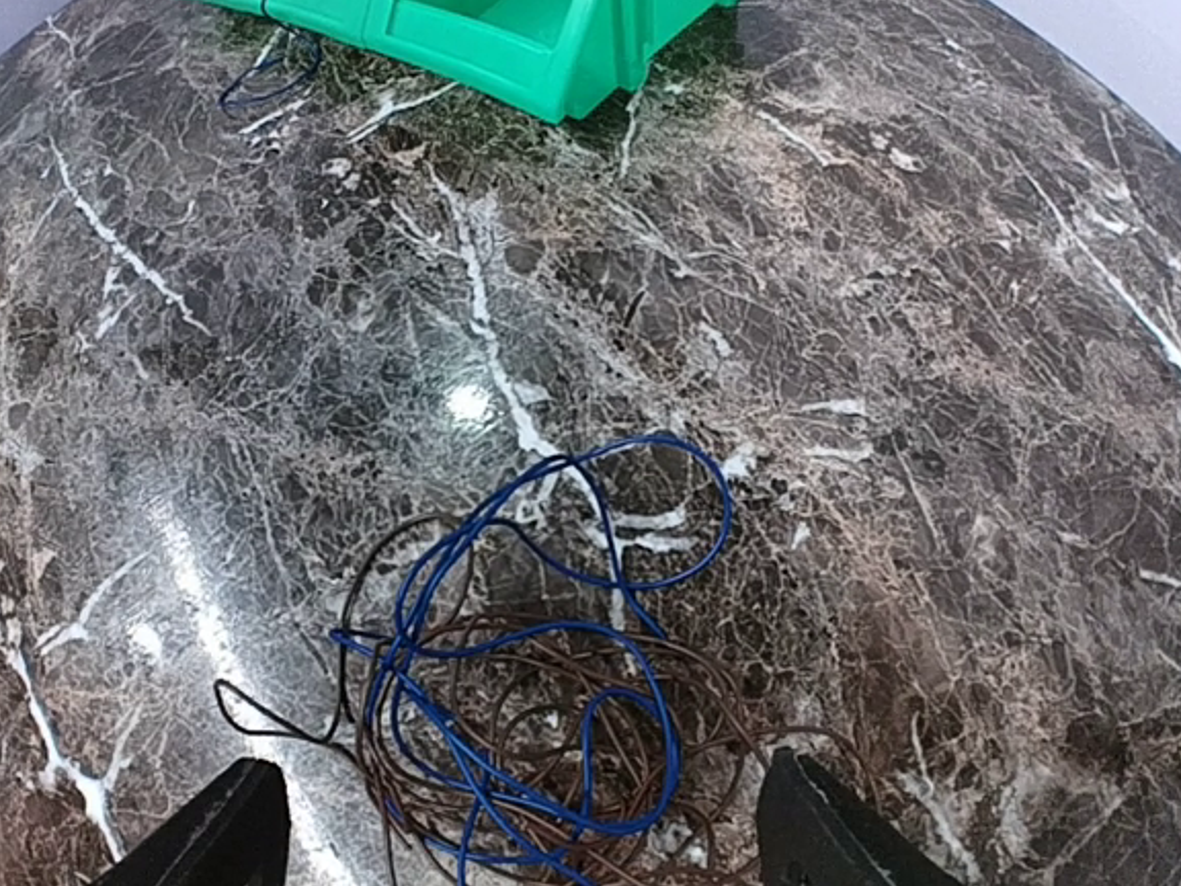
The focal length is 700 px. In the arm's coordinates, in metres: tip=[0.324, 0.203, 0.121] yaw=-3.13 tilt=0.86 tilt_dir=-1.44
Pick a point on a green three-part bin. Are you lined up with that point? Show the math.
Green three-part bin: pixel (413, 3)
Going straight down, the gripper lands at: (574, 765)
Error right in the image ≈ -0.059 m
Error up in the image ≈ 0.307 m
Image right, in the arm's axes = (cos(yaw), sin(yaw)) = (cos(-3.13), sin(-3.13)) = (-1.000, -0.012)
Image up, in the arm's axes = (-sin(yaw), cos(yaw)) = (0.012, -1.000)
Move = error right * image right + error up * image up = -0.059 * (-1.000, -0.012) + 0.307 * (0.012, -1.000) = (0.063, -0.306) m
Target = tip + move = (0.324, 0.203) + (0.063, -0.306) = (0.387, -0.103) m
Length of the move = sqrt(0.063^2 + (-0.306)^2) = 0.312 m
Lined up (within 0.02 m)? 0.312 >= 0.02, so no
